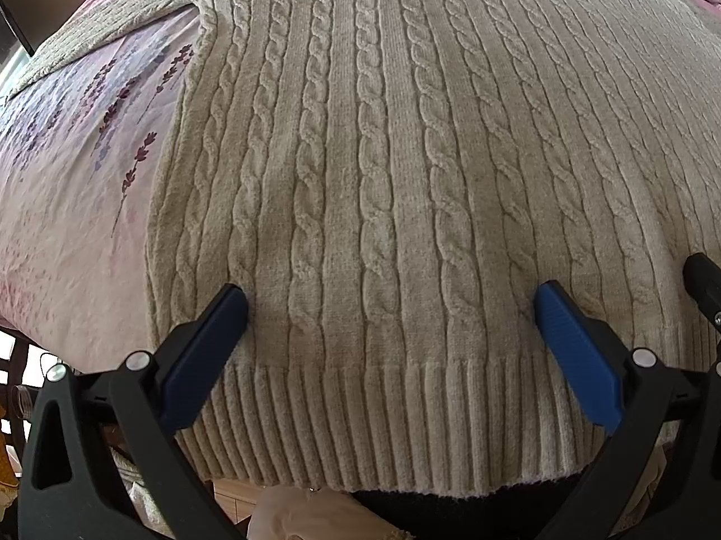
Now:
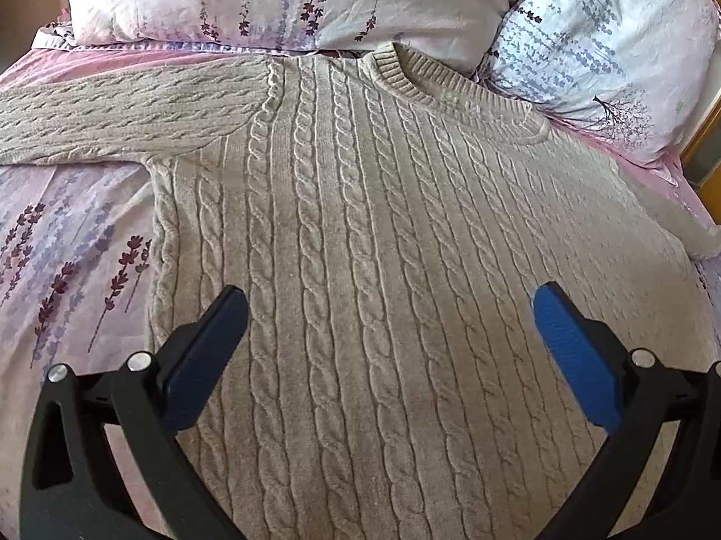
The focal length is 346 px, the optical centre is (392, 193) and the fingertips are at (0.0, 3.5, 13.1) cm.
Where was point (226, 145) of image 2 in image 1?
out of view
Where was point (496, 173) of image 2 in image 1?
out of view
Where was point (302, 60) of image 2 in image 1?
out of view
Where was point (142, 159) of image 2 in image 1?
out of view
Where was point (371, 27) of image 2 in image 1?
out of view
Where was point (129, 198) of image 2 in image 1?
[183, 27]
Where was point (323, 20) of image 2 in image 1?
out of view
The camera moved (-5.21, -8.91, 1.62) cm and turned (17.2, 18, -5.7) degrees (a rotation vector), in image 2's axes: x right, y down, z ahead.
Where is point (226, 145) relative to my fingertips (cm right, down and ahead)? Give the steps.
In image 1: out of view, so can't triangulate
Depth ≈ 20.8 cm
Right of the camera ≈ -10.9 cm
Down from the camera ≈ -3.2 cm
Offset = (right, down, depth) - fingertips = (-10.9, -3.2, 20.8) - (0.0, 3.5, 13.1) = (-10.9, -6.7, 7.7) cm
Is that point where the fingertips would close? no
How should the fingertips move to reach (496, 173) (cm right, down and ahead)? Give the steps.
In image 1: out of view, so can't triangulate
Depth ≈ 28.7 cm
Right of the camera ≈ 9.0 cm
Down from the camera ≈ -1.7 cm
Offset = (right, down, depth) - fingertips = (9.0, -1.7, 28.7) - (0.0, 3.5, 13.1) = (9.0, -5.2, 15.6) cm
Is that point where the fingertips would close? no
